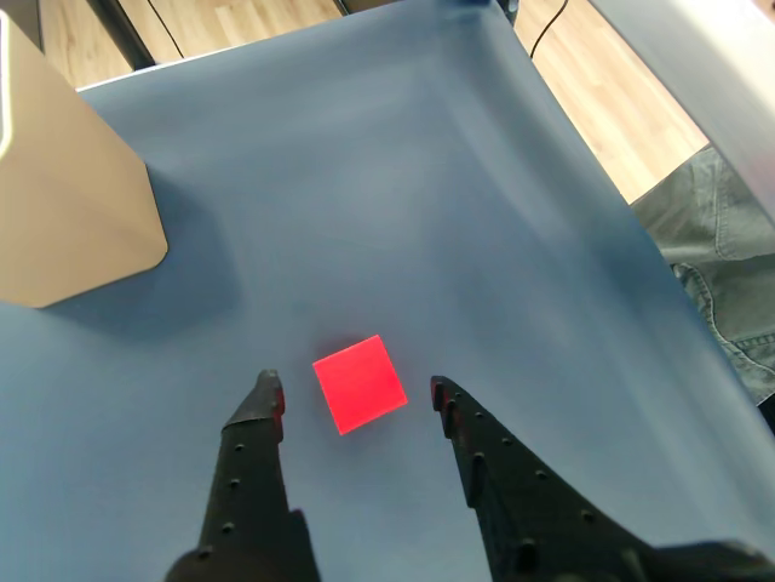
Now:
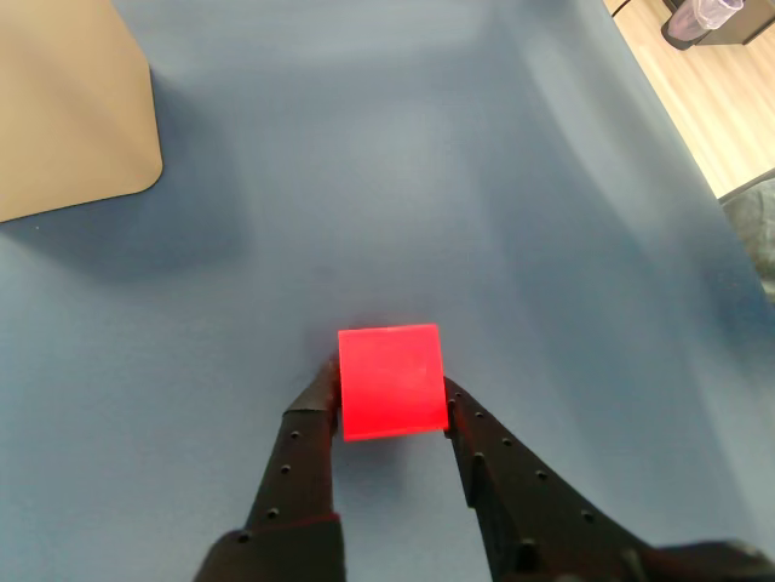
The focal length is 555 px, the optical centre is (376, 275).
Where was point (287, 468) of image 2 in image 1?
on the gripper
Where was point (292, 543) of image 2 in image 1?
on the gripper
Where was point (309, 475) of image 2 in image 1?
on the gripper
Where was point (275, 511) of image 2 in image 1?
on the gripper
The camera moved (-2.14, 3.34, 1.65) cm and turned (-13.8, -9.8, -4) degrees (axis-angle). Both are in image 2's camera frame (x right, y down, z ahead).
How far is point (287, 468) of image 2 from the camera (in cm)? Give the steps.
Same point in image 1: it moves with the camera, so can't triangulate
Estimated depth ≈ 10.0 cm
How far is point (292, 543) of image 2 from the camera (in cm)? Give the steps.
Same point in image 1: it moves with the camera, so can't triangulate
Estimated depth ≈ 7.6 cm
